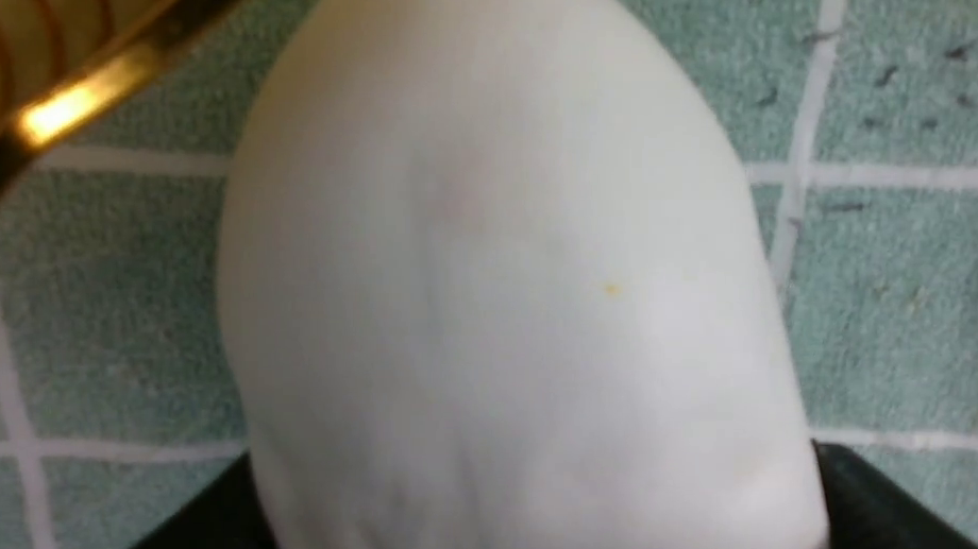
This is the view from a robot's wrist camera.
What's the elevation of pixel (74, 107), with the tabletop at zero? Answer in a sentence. It's 0.037 metres up.
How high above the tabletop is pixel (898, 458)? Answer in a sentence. It's 0.000 metres up.
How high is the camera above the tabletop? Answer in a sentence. It's 0.104 metres up.
